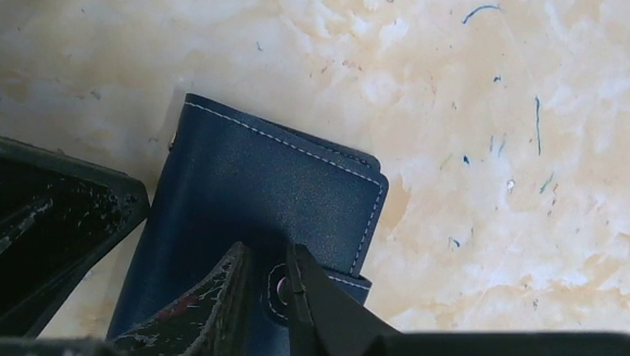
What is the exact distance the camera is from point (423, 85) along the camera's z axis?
0.18 meters

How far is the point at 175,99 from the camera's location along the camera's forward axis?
0.498ft

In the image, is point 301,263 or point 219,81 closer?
point 301,263

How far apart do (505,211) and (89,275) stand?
165mm

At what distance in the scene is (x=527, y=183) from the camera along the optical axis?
208 millimetres

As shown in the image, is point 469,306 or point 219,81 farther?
point 469,306

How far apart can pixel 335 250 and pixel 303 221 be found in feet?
0.05

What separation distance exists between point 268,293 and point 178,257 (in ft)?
0.10

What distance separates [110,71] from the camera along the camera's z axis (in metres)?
0.14

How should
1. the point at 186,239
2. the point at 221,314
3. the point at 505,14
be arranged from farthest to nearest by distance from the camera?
the point at 505,14 → the point at 186,239 → the point at 221,314

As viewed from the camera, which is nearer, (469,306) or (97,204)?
(97,204)

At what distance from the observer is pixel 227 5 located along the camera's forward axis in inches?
6.13

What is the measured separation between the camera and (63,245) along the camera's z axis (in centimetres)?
11.6

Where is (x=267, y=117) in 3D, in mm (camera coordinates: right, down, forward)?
(-17, -21, 164)

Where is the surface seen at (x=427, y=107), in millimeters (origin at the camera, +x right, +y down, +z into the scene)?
(43, -27, 187)

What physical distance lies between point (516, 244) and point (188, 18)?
162 mm

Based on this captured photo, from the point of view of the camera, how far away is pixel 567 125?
214 millimetres

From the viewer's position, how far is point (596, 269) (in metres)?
0.23

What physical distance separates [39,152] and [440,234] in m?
0.15

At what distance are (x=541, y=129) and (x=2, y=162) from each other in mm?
200

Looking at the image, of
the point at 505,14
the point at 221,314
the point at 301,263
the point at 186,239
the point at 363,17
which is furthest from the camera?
the point at 505,14

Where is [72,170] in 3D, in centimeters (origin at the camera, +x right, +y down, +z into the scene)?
(-6.1, -0.2, 11.4)

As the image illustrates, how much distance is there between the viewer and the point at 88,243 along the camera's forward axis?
123mm
